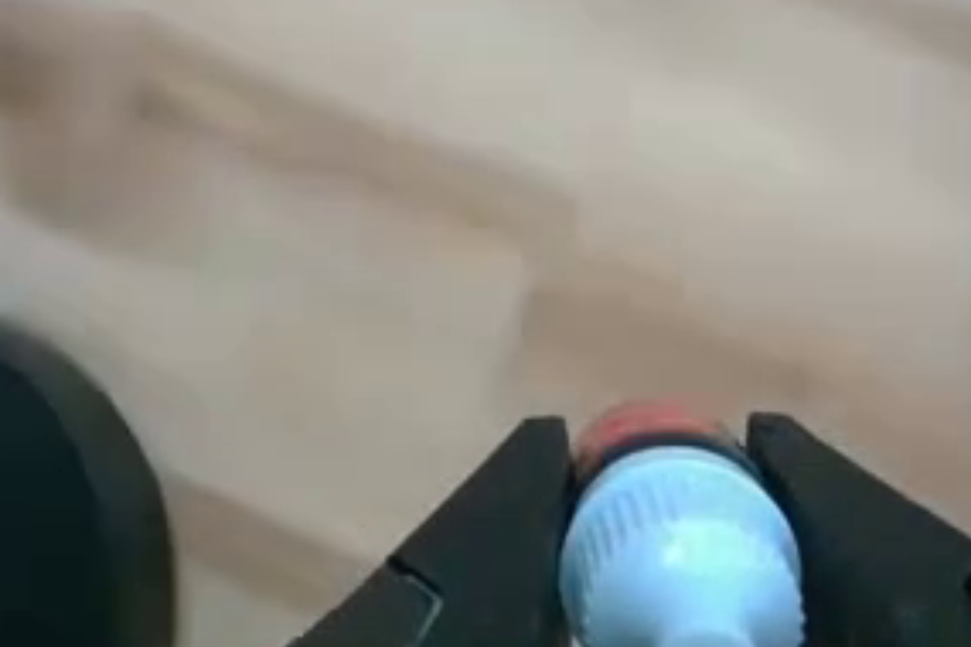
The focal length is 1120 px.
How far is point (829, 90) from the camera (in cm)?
26.7
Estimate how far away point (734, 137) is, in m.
0.268
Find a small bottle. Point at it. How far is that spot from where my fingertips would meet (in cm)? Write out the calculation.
Where the fingertips would meet: at (680, 479), depth ≈ 10.9 cm
Small bottle: at (669, 577), depth ≈ 7.2 cm
Ahead = object depth - fingertip depth = 7.2 - 10.9 = -3.7 cm
Right of the fingertips ≈ -0.4 cm
Down from the fingertips ≈ 0.0 cm
Distance = sqrt(ahead^2 + right^2 + down^2) = sqrt((-3.7)^2 + (-0.4)^2 + 0.0^2) = 3.7 cm
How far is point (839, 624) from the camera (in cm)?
8.4
